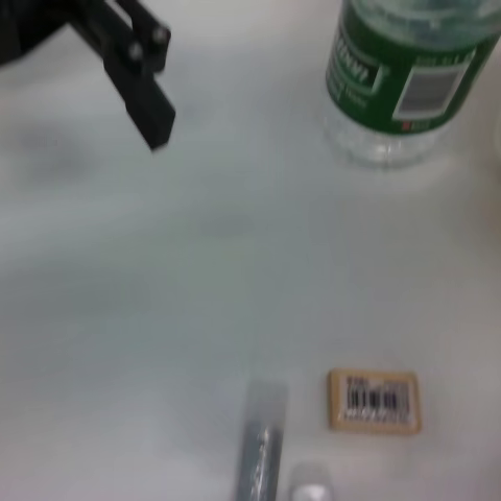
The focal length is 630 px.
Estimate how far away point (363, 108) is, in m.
0.250
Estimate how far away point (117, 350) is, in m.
0.252
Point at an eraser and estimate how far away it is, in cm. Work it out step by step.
Location: (372, 401)
Edges: (328, 400), (421, 404)
Span in pixels = √((421 − 328)² + (404 − 400)²) = 93 px
Actual span ≈ 3.2 cm
Depth = focal length × actual span ÷ span in pixels = 630 × 3.2 ÷ 93 = 21.7 cm
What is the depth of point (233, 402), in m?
0.241
